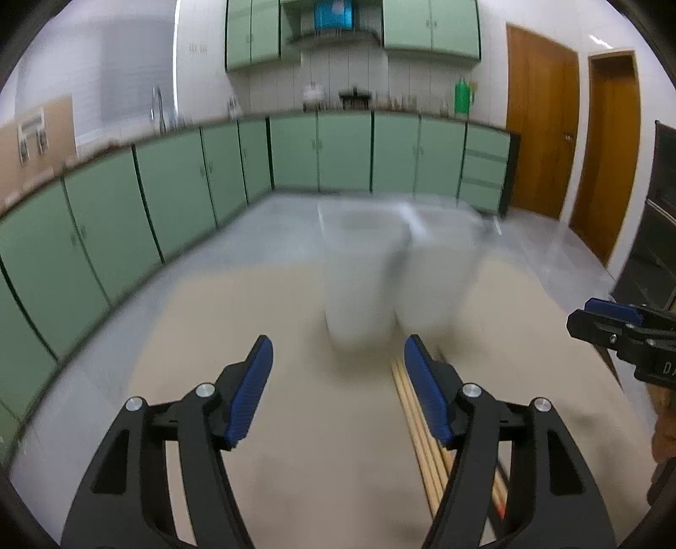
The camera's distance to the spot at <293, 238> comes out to 155.4 cm.
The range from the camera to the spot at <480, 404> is 6.4 cm.
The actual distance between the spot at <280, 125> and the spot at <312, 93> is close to 42.6 cm.
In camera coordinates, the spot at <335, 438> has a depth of 17.4 cm.
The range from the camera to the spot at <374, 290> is 20.6 cm.
